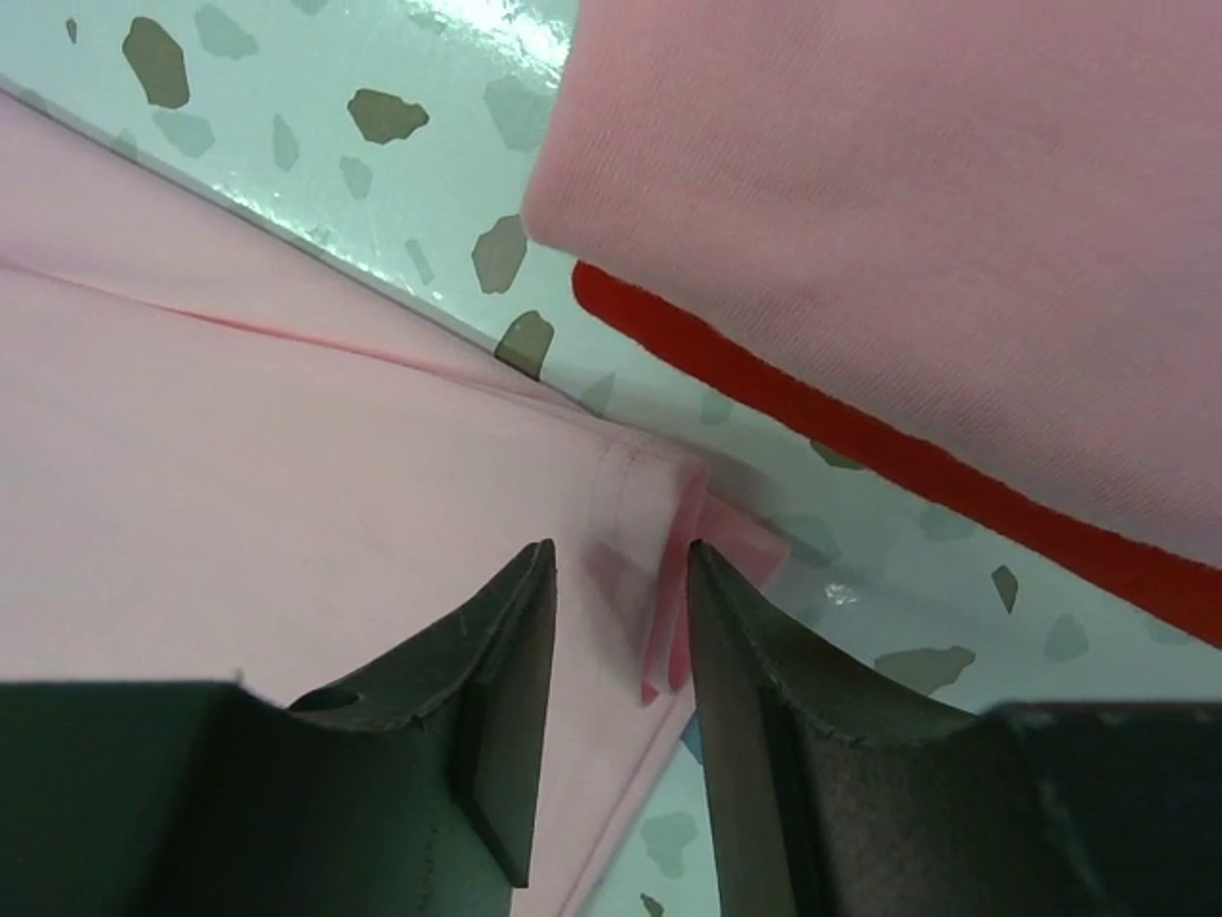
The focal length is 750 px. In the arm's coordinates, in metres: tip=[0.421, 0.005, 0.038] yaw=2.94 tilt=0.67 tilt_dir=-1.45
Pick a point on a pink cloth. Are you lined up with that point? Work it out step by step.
Pink cloth: pixel (235, 501)
Where the gripper would land, going straight down: (641, 528)
Offset right in the image ≈ -0.117 m
Offset up in the image ≈ -0.005 m (measured in the arm's xy plane; from this camera angle, the point appears above the landing spot)
Image right, in the arm's axes = (cos(yaw), sin(yaw)) = (cos(2.94), sin(2.94)) = (-0.980, 0.200)
Image up, in the arm's axes = (-sin(yaw), cos(yaw)) = (-0.200, -0.980)
Move = offset right × image right + offset up × image up = -0.117 × (-0.980, 0.200) + (-0.005) × (-0.200, -0.980) = (0.116, -0.019) m
Goal = tip + move = (0.421, 0.005) + (0.116, -0.019) = (0.537, -0.014) m
Distance to move = √(0.116² + (-0.019)²) = 0.118 m
Lined up (within 0.02 m)? 0.118 ≥ 0.02, so no
